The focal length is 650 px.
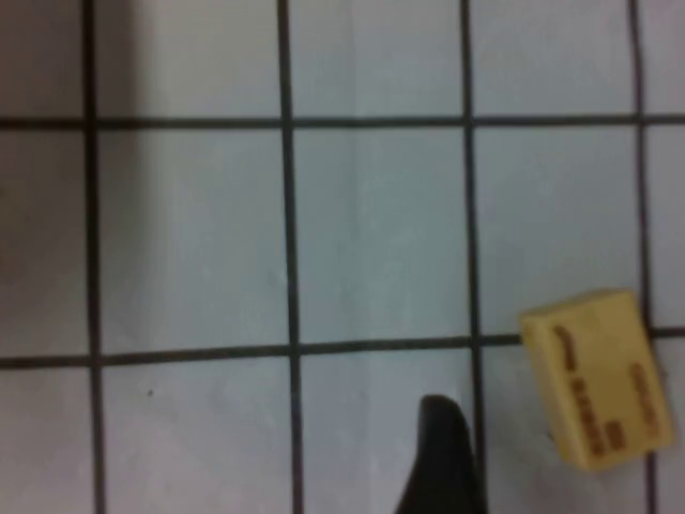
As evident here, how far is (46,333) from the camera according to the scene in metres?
0.151

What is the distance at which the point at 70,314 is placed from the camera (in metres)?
0.151

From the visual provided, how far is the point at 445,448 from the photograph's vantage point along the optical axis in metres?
0.094

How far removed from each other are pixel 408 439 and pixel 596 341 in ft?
0.169

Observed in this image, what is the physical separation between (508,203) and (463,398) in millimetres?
51

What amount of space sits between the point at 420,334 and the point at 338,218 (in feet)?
0.116

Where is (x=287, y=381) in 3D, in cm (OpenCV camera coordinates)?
(-1.3, 2.7, 15.9)

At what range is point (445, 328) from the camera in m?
0.163

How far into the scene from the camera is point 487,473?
16.6 centimetres

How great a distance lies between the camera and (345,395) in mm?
160

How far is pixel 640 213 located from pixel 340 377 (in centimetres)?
8.9

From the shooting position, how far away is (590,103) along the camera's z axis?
6.58 inches

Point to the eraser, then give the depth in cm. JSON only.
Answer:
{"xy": [599, 375], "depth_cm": 15.7}

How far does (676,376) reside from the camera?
0.560 ft

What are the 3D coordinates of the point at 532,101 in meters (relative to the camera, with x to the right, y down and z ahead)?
(0.048, -0.043, 0.165)
